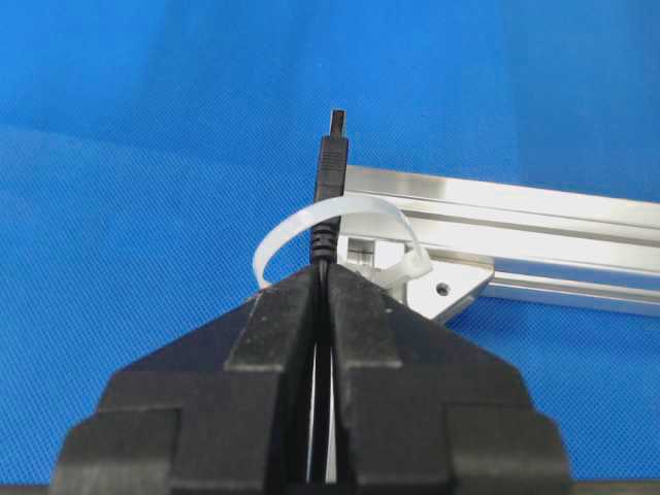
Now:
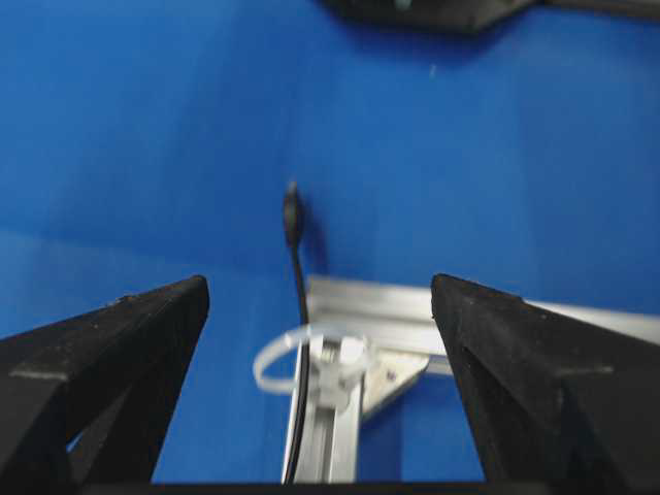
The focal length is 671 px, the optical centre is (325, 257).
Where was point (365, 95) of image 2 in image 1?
out of view
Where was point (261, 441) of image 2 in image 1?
hidden
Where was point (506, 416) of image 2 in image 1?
on the gripper
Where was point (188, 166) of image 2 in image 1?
[180, 50]
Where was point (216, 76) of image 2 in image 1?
out of view
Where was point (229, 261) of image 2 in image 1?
[228, 159]
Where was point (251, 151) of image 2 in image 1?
[258, 35]
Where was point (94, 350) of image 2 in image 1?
on the gripper
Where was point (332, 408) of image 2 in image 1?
hidden
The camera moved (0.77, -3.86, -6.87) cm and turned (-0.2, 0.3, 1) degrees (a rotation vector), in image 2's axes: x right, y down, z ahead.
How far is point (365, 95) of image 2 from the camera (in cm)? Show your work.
In image 1: out of view, so can't triangulate
Depth ≈ 37.5 cm
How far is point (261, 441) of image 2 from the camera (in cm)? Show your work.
In image 1: hidden, so can't triangulate
Depth ≈ 28.1 cm
